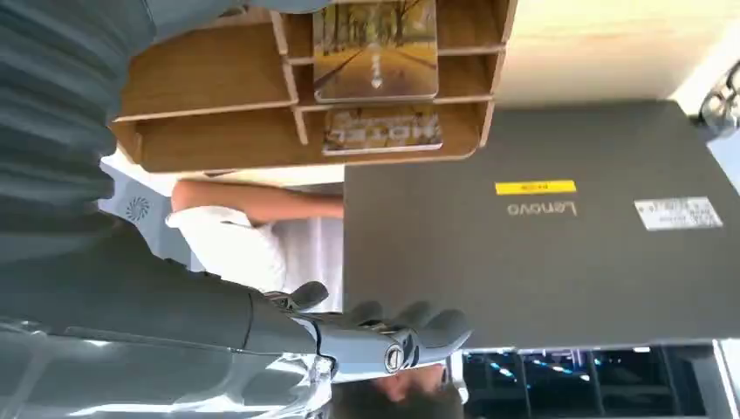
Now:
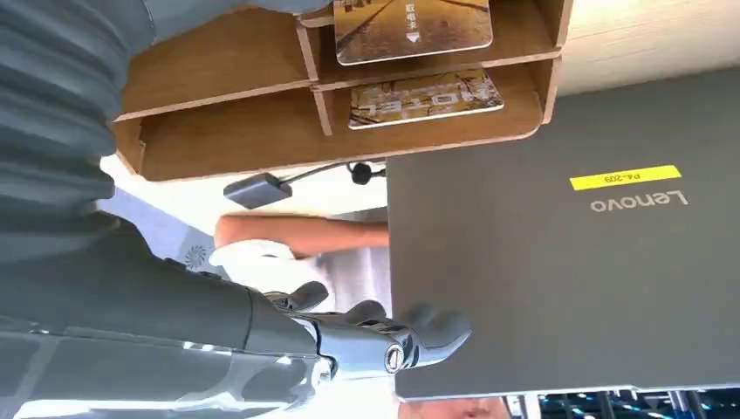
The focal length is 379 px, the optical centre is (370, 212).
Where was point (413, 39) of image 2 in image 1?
[376, 85]
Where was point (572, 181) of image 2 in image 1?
[497, 186]
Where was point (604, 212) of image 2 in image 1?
[517, 215]
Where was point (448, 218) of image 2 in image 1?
[393, 208]
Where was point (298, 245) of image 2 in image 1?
[254, 213]
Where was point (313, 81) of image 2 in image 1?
[294, 103]
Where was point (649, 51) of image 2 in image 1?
[568, 84]
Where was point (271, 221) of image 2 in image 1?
[228, 188]
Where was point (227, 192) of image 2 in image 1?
hidden
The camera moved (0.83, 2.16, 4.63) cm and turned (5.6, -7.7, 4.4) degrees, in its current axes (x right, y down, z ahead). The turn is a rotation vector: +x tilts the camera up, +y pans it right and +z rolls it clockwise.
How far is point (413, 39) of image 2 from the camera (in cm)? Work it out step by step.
Match in image 1: (376, 85)
Lens distortion: small
Corrected for the turn = (376, 85) rotated by (-5.6, 7.7, -4.4) degrees = (418, 122)
Disparity in y = 122 - 39 = 83 px
Pixels from centre = 122 - 212 = -90 px
Depth = (focal length * move down - pixels from centre * move ahead) / disparity = (379 * 2.16 - (-90) * 4.63) / 83 = (818.64 - (-416.7)) / 83 = 1235.34 / 83 = 14.9 cm
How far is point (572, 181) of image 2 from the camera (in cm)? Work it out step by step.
Match in image 1: (497, 186)
Lens distortion: small
Corrected for the turn = (497, 186) rotated by (-5.6, 7.7, -4.4) degrees = (555, 210)
Disparity in y = 210 - 181 = 29 px
Pixels from centre = 210 - 212 = -2 px
Depth = (focal length * move down - pixels from centre * move ahead) / disparity = (379 * 2.16 - (-2) * 4.63) / 29 = (818.64 - (-9.26)) / 29 = 827.9 / 29 = 28.5 cm
